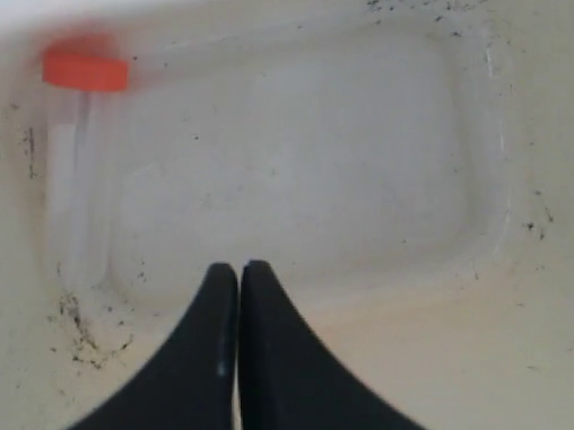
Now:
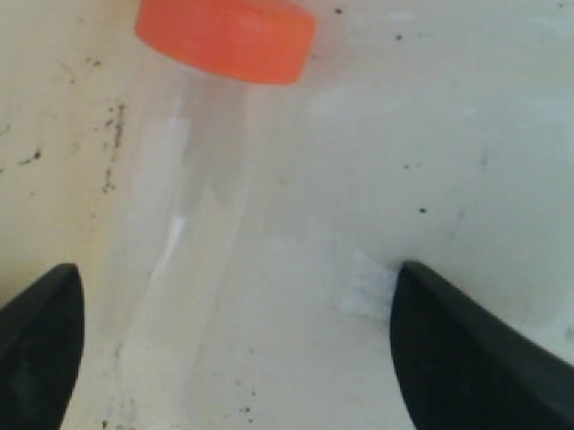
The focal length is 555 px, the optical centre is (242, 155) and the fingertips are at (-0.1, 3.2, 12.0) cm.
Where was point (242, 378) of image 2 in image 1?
[134, 256]
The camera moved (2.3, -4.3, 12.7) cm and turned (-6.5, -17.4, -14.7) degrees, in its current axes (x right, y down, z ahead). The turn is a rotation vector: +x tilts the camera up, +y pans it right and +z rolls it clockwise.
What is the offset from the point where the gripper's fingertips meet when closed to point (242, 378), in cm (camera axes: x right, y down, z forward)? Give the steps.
Same point in image 1: (134, 256)
Lens distortion: small
With the camera's turn undone = (134, 256) rotated by (6.5, 17.4, 14.7) degrees = (289, 183)
Shift in y = 183 - 378 = -195 px
Pixels from centre = 183 - 155 = 28 px
Depth = (focal length · move down - pixels from centre · move ahead) / shift = (555 · (-4.3) - 28 · 12.7) / (-195) = (-2386.5 - 355.6) / (-195) = -2742.1 / (-195) = 14.1 cm
Right of the camera = (x - centre x) · depth / focal length = (242 - 242) · 14.1 / 555 = 0.0 cm
Down from the camera = (y - centre y) · depth / focal length = (378 - 155) · 14.1 / 555 = 5.7 cm
Offset = (right, down, depth) - fingertips = (0.0, 5.7, 14.1) - (-0.1, 3.2, 12.0) = (0.1, 2.5, 2.1) cm
Between the fingers? no
